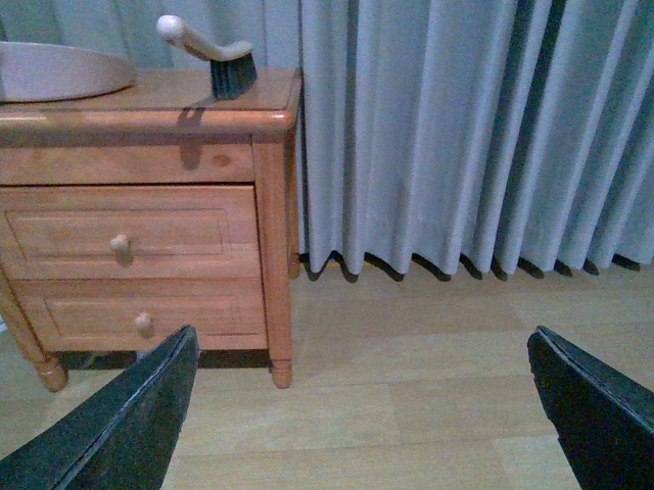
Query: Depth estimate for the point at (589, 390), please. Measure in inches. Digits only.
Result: 3.1
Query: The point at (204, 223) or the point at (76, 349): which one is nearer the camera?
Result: point at (204, 223)
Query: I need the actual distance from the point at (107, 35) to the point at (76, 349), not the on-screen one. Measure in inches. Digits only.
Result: 22.3
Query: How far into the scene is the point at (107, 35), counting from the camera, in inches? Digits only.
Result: 29.2
